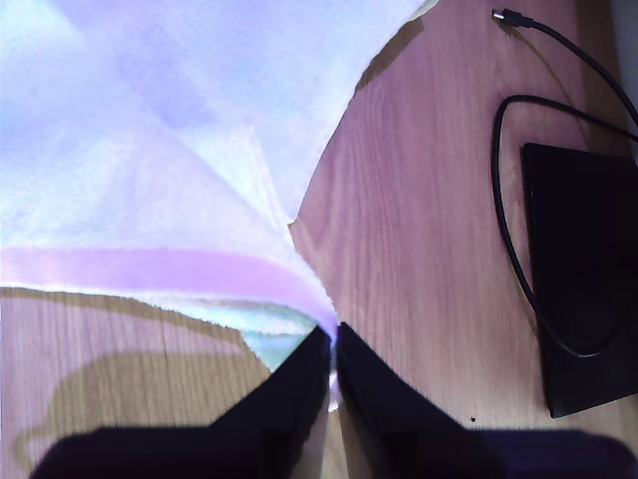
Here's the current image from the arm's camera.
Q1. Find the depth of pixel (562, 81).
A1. About 0.342 metres.

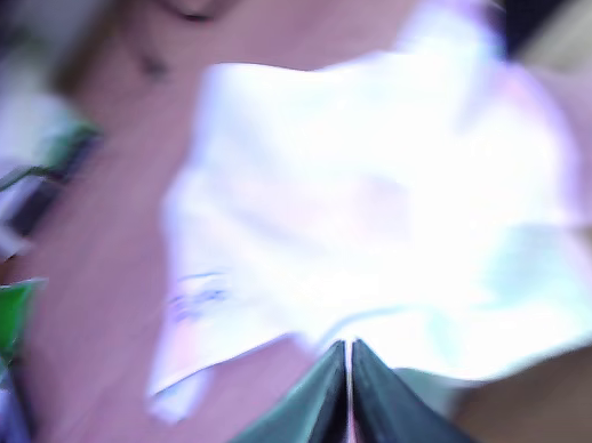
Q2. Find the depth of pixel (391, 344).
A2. About 0.275 metres.

